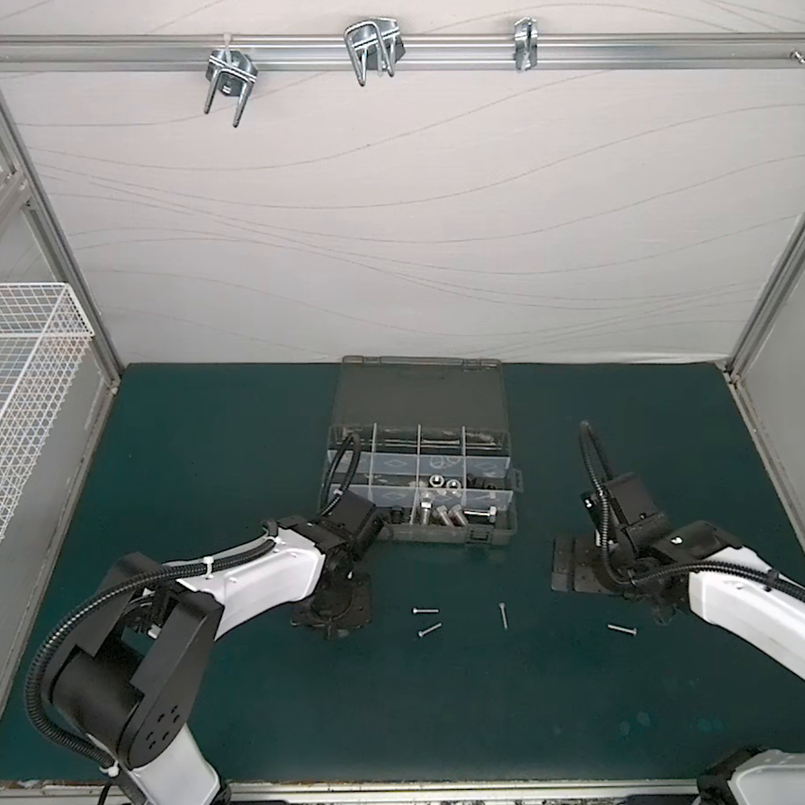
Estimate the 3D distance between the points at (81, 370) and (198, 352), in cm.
47.2
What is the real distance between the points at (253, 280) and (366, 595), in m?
0.576
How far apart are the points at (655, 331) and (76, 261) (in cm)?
103.2
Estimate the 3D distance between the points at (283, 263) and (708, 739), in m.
0.924
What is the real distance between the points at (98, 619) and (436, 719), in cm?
50.4
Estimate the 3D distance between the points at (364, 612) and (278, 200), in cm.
62.5
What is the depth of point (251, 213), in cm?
102.7
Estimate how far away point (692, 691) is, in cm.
86.7
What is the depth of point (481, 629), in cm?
91.5
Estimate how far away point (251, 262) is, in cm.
109.5
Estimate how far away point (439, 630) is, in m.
0.913
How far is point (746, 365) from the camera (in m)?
1.262
